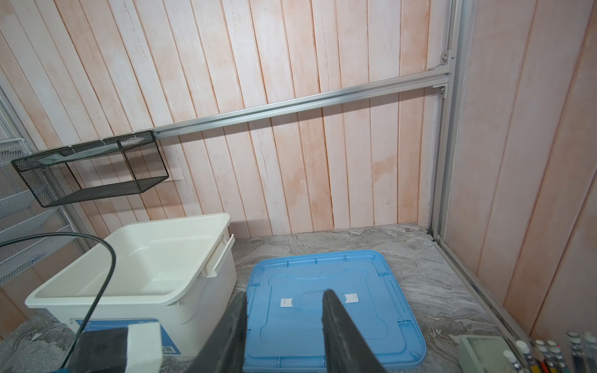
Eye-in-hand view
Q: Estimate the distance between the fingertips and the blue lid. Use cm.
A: ~44.4 centimetres.
